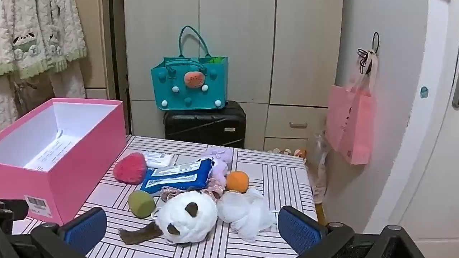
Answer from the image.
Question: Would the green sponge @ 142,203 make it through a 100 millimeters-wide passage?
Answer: yes

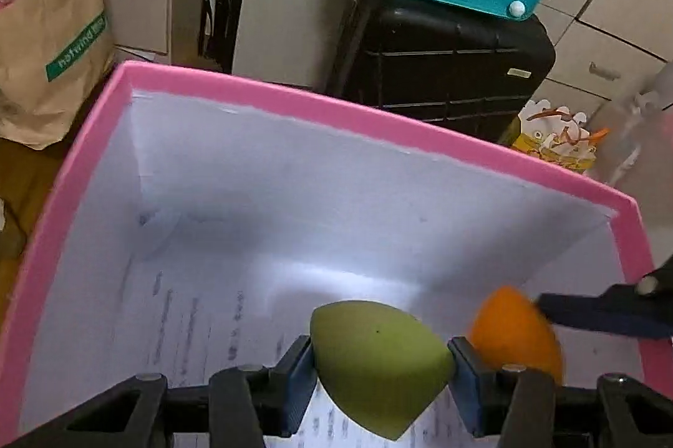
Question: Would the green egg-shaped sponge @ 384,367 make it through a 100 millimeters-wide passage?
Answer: yes

